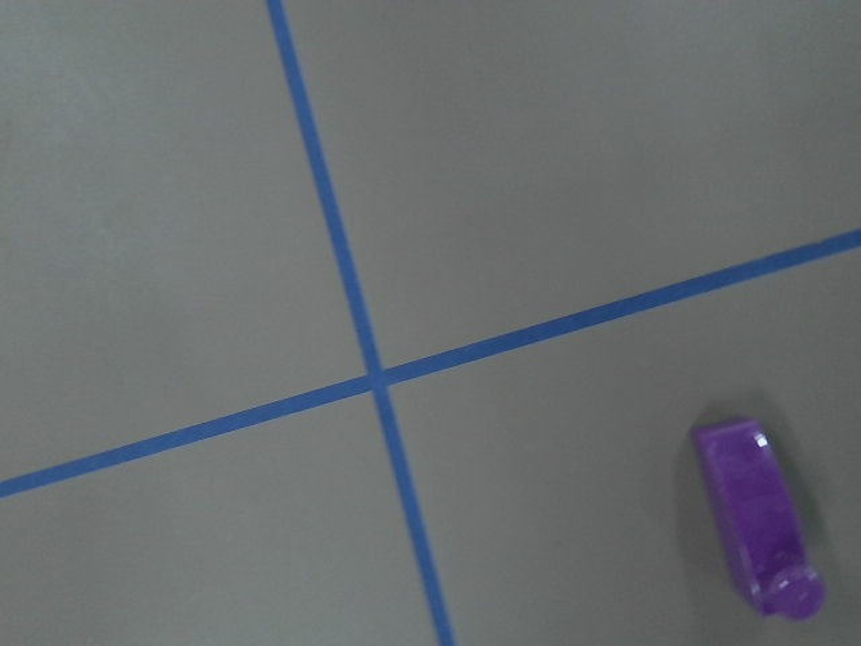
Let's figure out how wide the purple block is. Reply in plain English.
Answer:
I'd estimate 4.2 cm.
